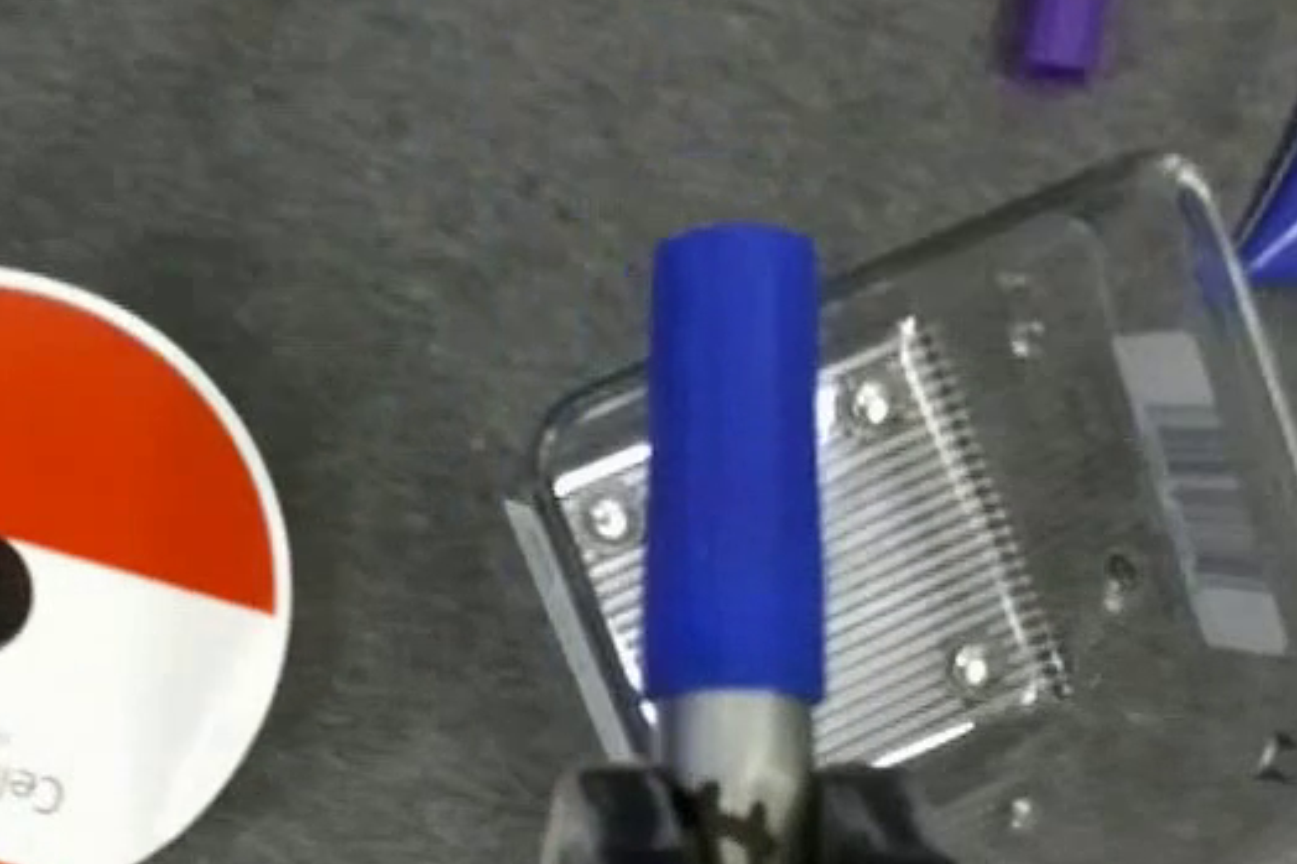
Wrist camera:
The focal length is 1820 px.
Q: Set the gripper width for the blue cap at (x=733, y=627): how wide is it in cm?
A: The estimated width of the blue cap at (x=733, y=627) is 1.5cm.
